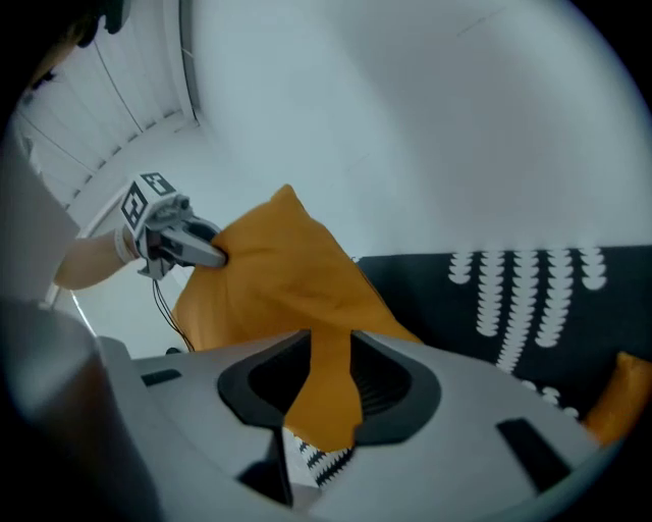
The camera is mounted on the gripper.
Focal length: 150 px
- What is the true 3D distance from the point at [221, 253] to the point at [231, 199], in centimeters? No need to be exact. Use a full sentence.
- The real-world distance between the point at [221, 253] and the point at [231, 199] is approximately 145 centimeters.
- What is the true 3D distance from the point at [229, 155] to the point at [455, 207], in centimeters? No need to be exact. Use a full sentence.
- The real-world distance between the point at [229, 155] and the point at [455, 207] is approximately 174 centimeters.
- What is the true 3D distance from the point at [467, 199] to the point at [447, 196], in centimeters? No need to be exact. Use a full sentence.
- The real-world distance between the point at [467, 199] and the point at [447, 196] is approximately 4 centimeters.
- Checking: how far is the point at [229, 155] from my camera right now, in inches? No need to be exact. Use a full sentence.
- From the lens, the point at [229, 155] is about 45 inches away.
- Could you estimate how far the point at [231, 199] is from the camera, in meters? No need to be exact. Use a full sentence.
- The point at [231, 199] has a depth from the camera of 1.27 meters.
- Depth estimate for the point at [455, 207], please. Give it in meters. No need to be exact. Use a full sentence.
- From the viewpoint of this photo, the point at [455, 207] is 0.25 meters away.
